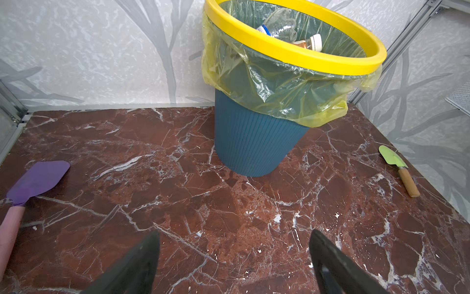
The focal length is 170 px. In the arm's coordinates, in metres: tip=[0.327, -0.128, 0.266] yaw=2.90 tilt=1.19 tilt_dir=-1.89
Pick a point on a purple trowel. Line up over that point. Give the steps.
Purple trowel: pixel (46, 173)
Going straight down, the gripper lands at: (205, 281)
Error right in the image ~ -0.332 m
Error up in the image ~ 0.161 m
Image right, in the arm's axes = (cos(yaw), sin(yaw)) = (cos(2.90), sin(2.90)) = (-0.971, 0.239)
Image up, in the arm's axes = (-sin(yaw), cos(yaw)) = (-0.239, -0.971)
Move = error right * image right + error up * image up = -0.332 * (-0.971, 0.239) + 0.161 * (-0.239, -0.971) = (0.284, -0.236) m
New position = tip + move = (0.327, -0.128) + (0.284, -0.236) = (0.611, -0.364) m
Distance to move = sqrt(0.284**2 + (-0.236)**2) = 0.369 m
Lined up already (within 0.02 m)? 0.369 >= 0.02, so no
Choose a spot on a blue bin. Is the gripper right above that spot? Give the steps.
Blue bin: pixel (257, 138)
Going straight down, the gripper lands at: (205, 281)
Error right in the image ~ 0.066 m
Error up in the image ~ 0.185 m
Image right, in the arm's axes = (cos(yaw), sin(yaw)) = (cos(2.90), sin(2.90)) = (-0.971, 0.239)
Image up, in the arm's axes = (-sin(yaw), cos(yaw)) = (-0.239, -0.971)
Move = error right * image right + error up * image up = 0.066 * (-0.971, 0.239) + 0.185 * (-0.239, -0.971) = (-0.108, -0.164) m
New position = tip + move = (0.327, -0.128) + (-0.108, -0.164) = (0.219, -0.292) m
Distance to move = sqrt((-0.108)**2 + (-0.164)**2) = 0.196 m
Lined up (within 0.02 m)? 0.196 >= 0.02, so no
